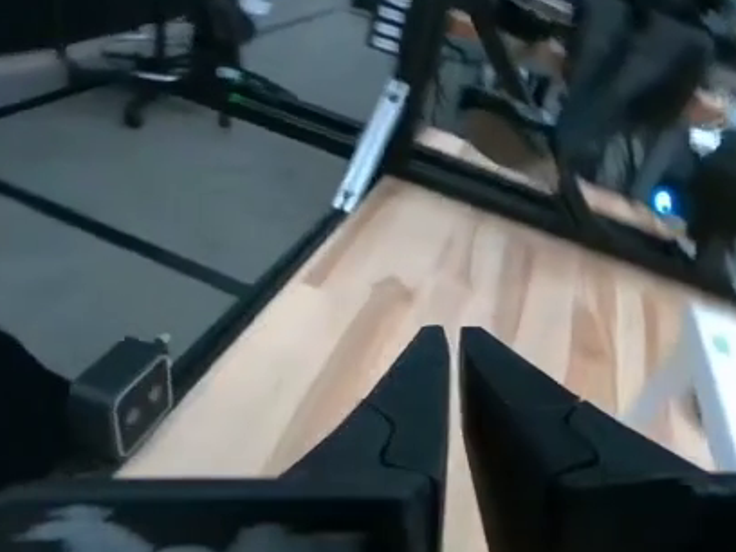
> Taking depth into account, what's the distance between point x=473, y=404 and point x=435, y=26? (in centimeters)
55.1 centimeters.
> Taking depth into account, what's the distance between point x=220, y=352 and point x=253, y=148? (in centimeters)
214.9 centimeters.
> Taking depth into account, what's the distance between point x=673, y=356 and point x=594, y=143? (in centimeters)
11.6 centimeters.
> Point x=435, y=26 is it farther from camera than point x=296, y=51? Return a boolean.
False
